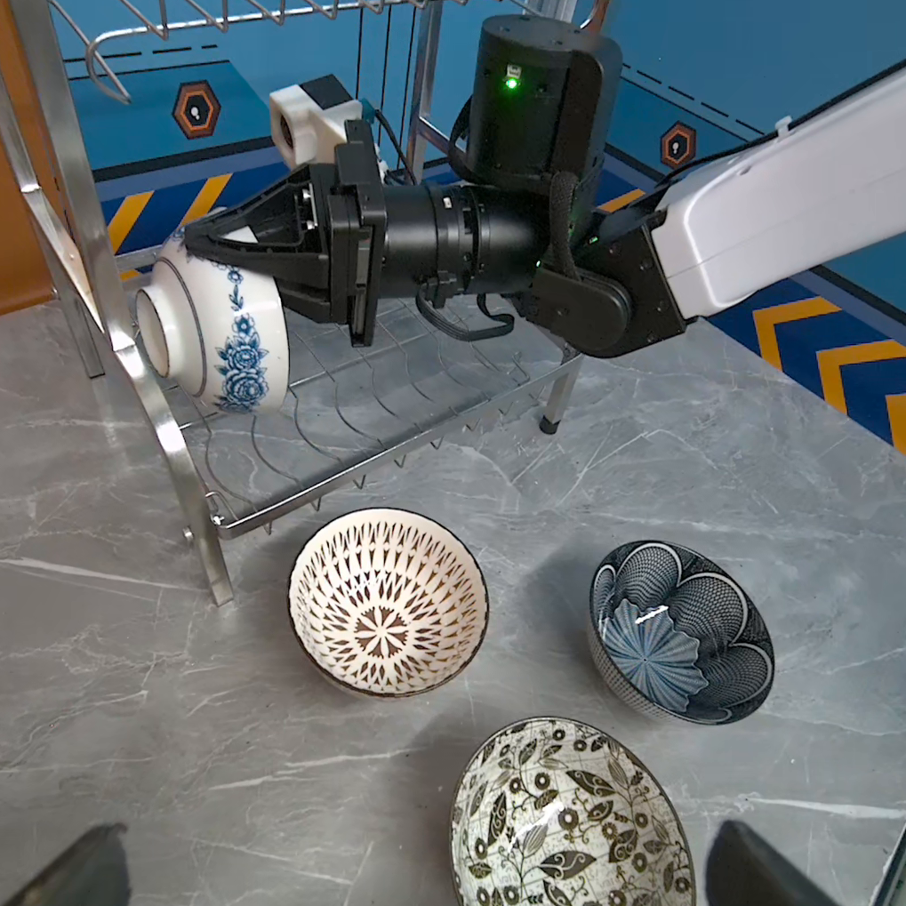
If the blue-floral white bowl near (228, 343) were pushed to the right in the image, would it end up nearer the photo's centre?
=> yes
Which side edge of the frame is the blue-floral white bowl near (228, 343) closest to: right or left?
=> left
